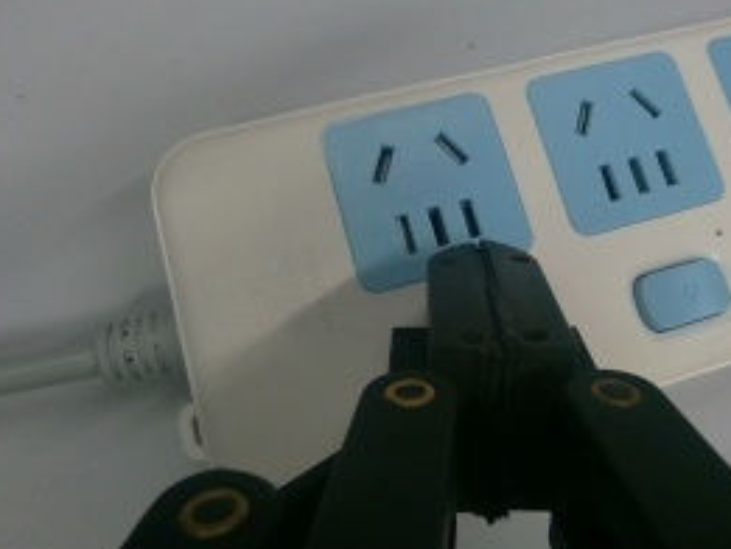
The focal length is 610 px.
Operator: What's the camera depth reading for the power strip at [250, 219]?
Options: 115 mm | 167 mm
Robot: 115 mm
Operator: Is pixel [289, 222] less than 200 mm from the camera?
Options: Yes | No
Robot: Yes
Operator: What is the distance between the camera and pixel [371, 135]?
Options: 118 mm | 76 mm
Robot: 118 mm
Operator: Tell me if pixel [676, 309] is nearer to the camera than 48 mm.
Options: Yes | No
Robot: No
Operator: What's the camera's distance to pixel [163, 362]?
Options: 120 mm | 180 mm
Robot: 120 mm
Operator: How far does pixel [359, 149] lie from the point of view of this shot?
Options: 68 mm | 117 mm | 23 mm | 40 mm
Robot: 117 mm
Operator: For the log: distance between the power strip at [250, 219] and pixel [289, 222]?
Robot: 7 mm
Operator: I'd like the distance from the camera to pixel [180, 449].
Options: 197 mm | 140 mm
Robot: 140 mm
